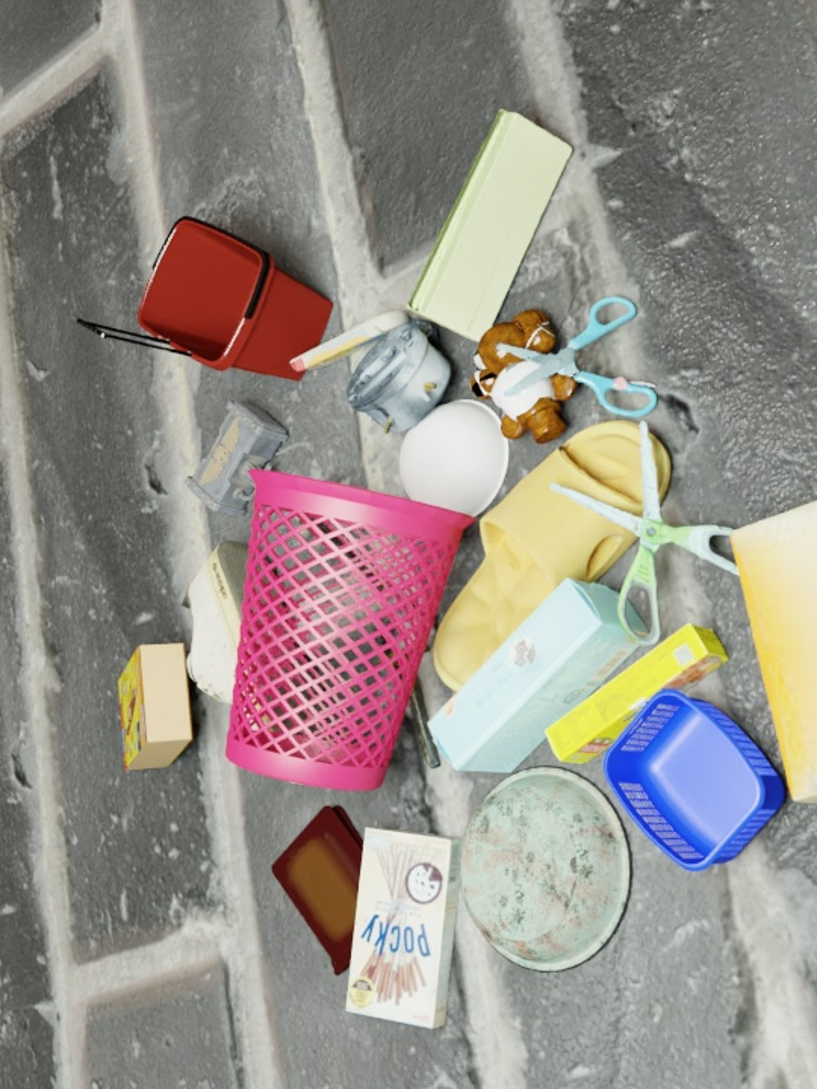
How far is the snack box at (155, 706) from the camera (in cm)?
129.0
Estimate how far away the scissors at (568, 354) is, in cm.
110.9
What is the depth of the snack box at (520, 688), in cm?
107.5
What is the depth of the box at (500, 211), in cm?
118.4
